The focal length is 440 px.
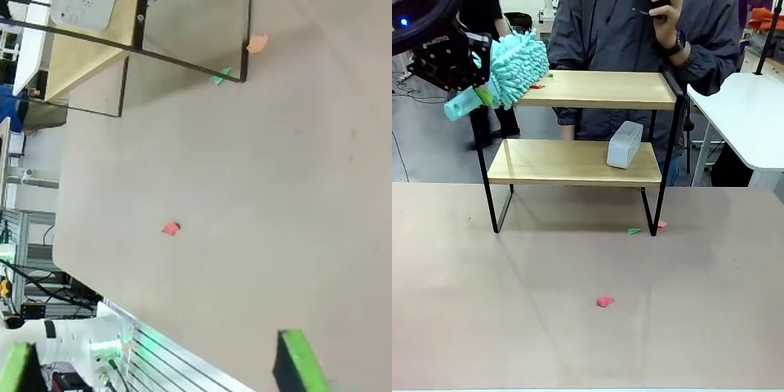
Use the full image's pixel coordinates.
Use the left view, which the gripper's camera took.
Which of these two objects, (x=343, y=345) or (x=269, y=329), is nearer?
(x=343, y=345)

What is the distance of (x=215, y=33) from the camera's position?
2.012 ft

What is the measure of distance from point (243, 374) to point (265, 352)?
0.049 m

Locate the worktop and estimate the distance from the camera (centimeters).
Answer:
(327,168), 42.2 centimeters

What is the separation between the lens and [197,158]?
62.4 centimetres

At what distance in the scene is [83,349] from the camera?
99.6 centimetres

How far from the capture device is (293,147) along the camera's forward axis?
1.524 feet

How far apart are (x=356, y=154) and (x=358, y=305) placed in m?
0.139

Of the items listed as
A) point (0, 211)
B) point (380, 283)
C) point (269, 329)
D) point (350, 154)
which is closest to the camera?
point (380, 283)

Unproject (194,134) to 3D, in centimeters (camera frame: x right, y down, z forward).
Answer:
(-0.1, -9.1, 63.5)

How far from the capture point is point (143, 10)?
46.4 cm

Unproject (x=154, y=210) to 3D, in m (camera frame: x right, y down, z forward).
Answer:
(-0.070, 0.024, 0.716)

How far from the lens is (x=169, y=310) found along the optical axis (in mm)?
637

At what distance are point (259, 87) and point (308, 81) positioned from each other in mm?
81

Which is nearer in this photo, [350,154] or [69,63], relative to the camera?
[350,154]

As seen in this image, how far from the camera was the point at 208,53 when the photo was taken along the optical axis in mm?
625

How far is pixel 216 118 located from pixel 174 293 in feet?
0.861

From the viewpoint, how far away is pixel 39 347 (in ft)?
3.092
